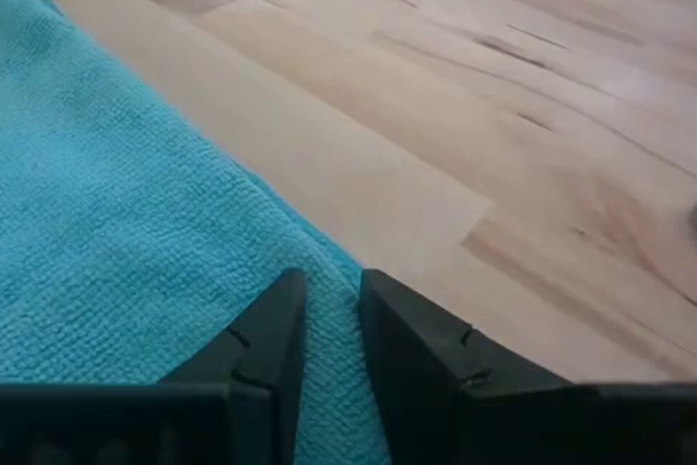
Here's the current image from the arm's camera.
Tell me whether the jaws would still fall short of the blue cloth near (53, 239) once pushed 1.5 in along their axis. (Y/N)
N
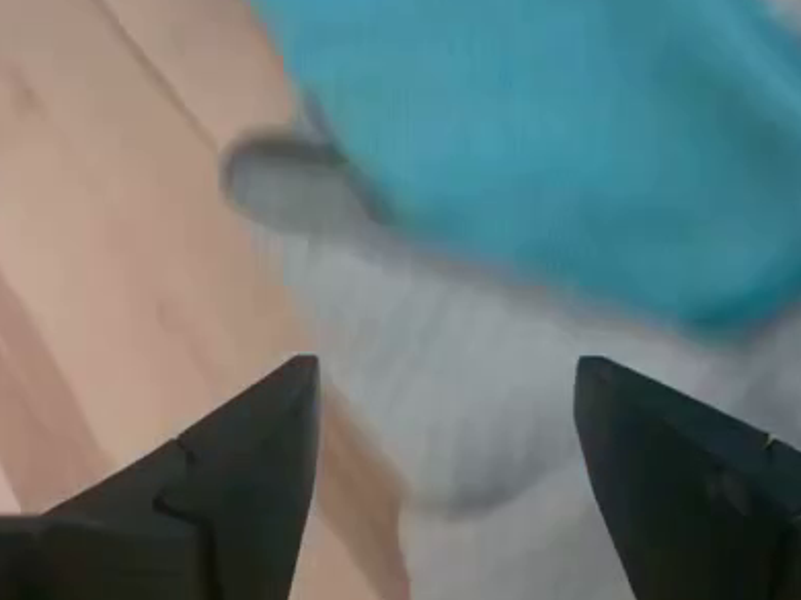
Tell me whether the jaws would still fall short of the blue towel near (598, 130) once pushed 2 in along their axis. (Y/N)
Y
